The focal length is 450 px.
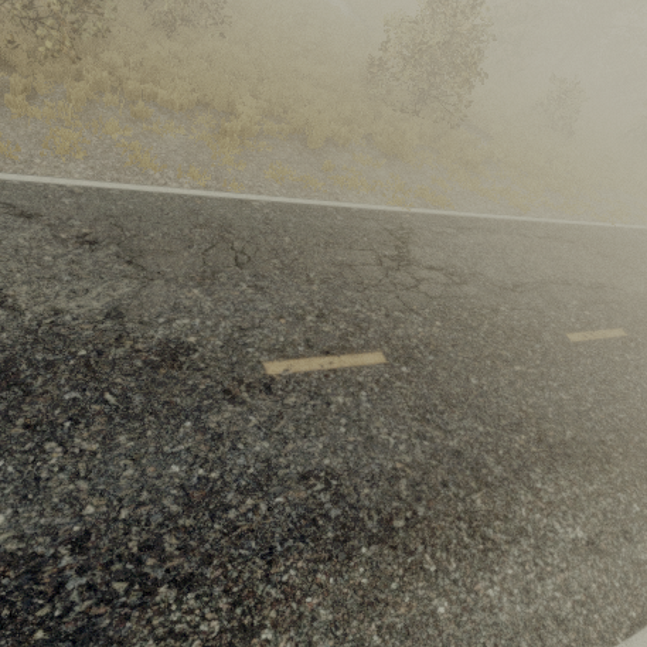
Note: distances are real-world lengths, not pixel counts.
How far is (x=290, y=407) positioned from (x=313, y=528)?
127cm

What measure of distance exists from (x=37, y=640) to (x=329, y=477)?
2739 mm

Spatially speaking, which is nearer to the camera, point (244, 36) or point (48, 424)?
point (48, 424)

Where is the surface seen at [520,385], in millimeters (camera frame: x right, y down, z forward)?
(2870, 882, 7105)

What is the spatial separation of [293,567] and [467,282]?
589 cm

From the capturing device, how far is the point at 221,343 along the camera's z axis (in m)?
5.42

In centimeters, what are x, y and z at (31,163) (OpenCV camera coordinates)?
(-453, -248, 645)

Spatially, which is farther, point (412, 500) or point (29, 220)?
point (29, 220)

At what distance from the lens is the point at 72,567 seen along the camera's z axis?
3.54 meters

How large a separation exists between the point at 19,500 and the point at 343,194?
7677mm

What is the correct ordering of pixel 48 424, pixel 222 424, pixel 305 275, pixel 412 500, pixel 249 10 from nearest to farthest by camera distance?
pixel 48 424, pixel 222 424, pixel 412 500, pixel 305 275, pixel 249 10

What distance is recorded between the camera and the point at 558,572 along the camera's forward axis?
17.7 feet

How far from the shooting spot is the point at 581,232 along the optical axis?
12.3 metres

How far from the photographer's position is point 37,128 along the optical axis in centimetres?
706

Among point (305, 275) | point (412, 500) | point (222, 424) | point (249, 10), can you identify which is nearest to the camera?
point (222, 424)

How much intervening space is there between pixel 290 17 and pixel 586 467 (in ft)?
56.9

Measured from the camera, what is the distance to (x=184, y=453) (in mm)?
4427

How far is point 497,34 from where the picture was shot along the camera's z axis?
2205 centimetres

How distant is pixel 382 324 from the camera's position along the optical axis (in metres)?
6.78

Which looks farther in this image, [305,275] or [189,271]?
[305,275]

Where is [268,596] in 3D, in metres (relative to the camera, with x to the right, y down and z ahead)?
(-0.49, 2.30, 4.03)

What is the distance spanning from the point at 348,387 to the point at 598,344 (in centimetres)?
547

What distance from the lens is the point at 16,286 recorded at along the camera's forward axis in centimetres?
479
